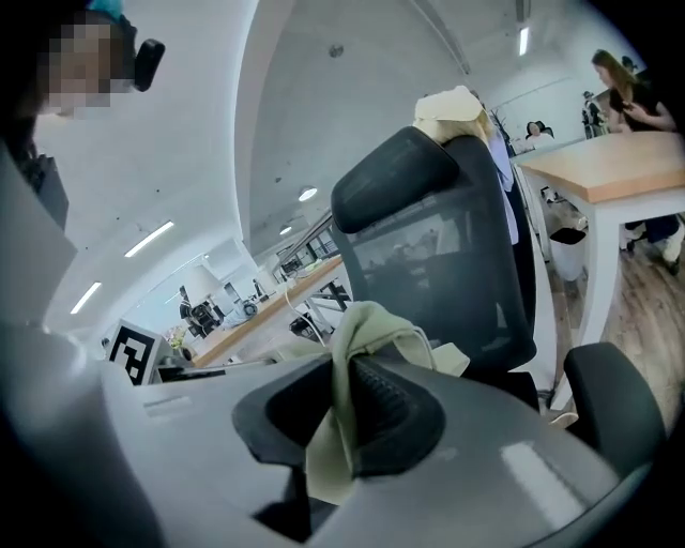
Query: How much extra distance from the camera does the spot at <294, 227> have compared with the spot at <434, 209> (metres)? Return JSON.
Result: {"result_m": 6.010}
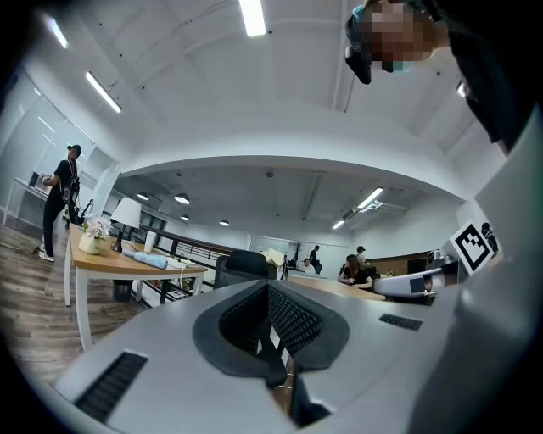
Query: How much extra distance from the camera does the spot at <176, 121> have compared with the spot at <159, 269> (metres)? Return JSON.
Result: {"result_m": 1.757}
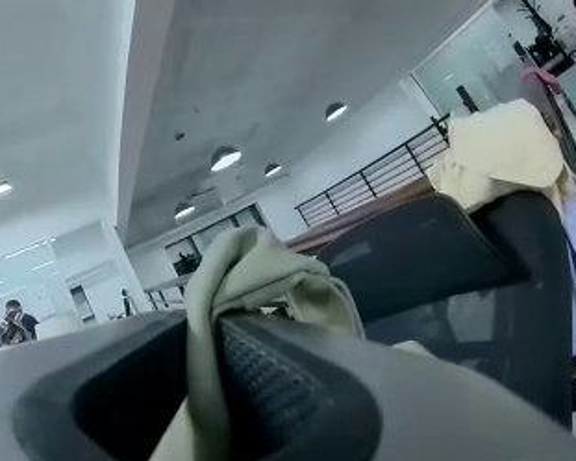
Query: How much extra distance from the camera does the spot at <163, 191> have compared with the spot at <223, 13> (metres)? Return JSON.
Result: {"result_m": 3.120}
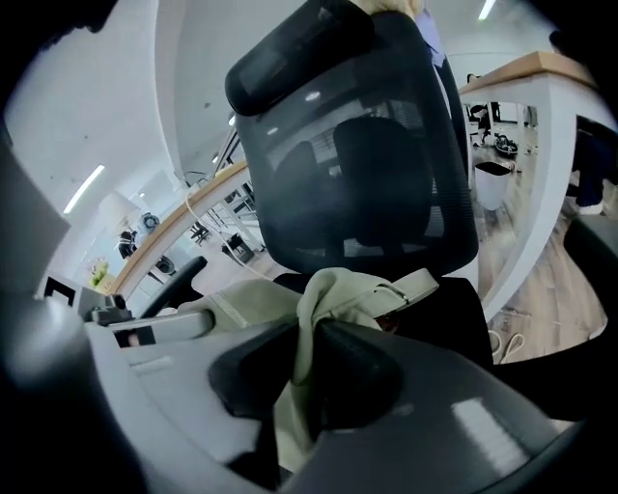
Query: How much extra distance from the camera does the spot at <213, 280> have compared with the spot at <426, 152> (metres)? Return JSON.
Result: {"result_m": 1.672}
